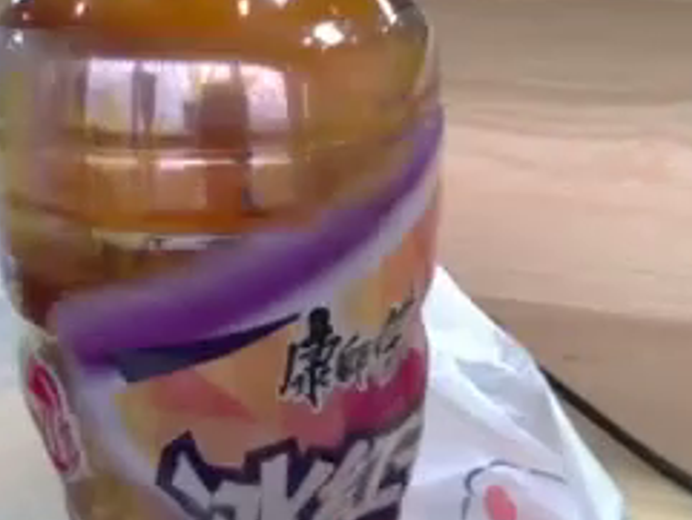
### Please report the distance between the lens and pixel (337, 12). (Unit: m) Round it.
Roughly 0.10 m from the viewpoint.

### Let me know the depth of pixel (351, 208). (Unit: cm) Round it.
That's 9 cm.

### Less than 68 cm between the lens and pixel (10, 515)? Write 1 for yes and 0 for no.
1

